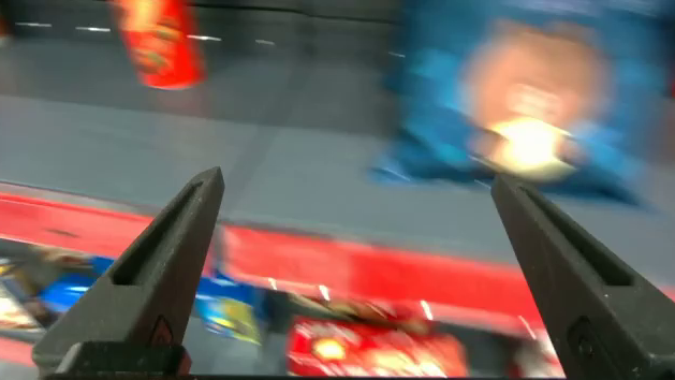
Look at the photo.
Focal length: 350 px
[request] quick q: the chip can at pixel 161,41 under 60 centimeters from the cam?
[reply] Yes.
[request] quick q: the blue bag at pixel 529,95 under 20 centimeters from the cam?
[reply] No.
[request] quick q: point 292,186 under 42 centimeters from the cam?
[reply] Yes.
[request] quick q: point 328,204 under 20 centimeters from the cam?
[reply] No.
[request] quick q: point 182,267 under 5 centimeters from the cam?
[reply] No.
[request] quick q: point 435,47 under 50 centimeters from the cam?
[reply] Yes.
